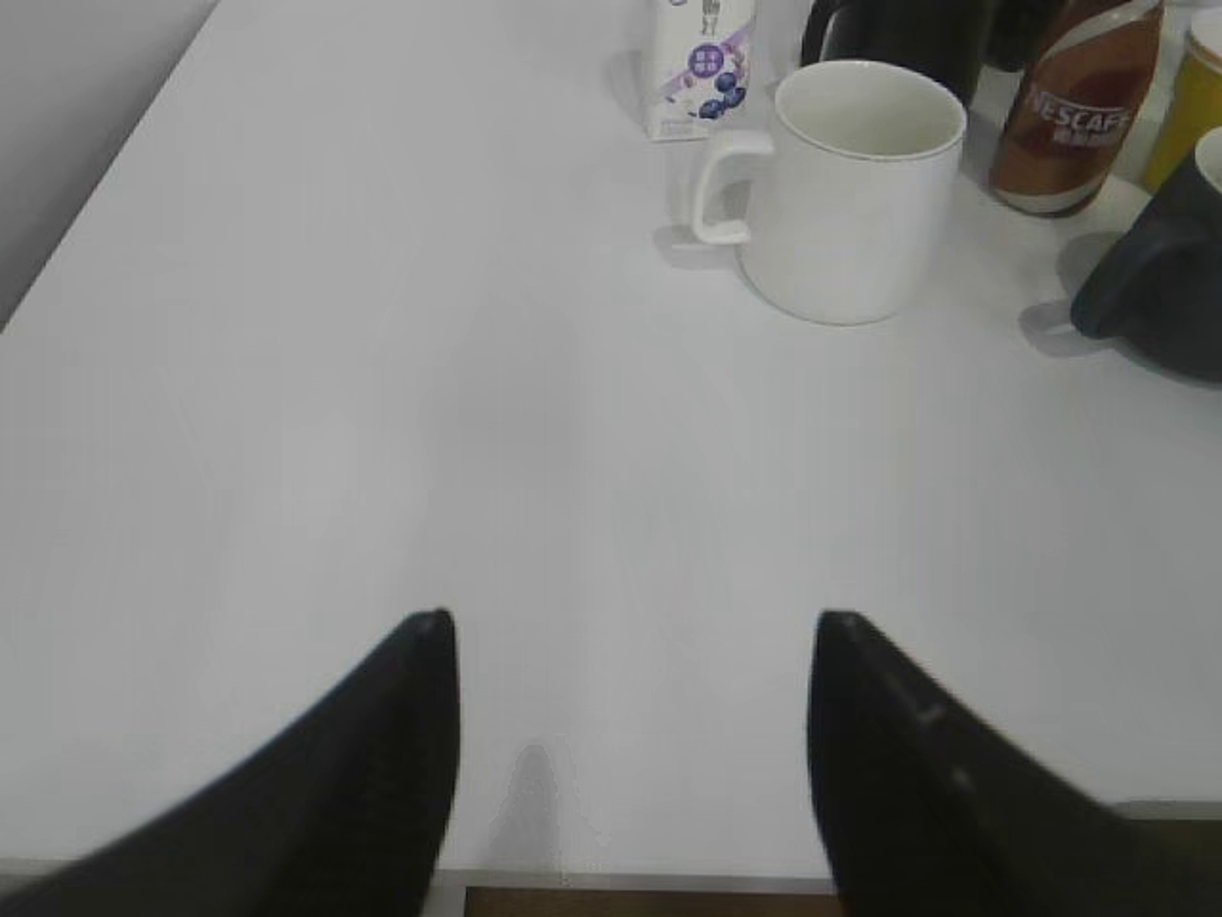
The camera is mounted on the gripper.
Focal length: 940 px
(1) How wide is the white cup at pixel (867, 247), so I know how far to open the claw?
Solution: 10.7 centimetres
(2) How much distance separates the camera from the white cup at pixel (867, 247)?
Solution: I'd estimate 40.5 centimetres.
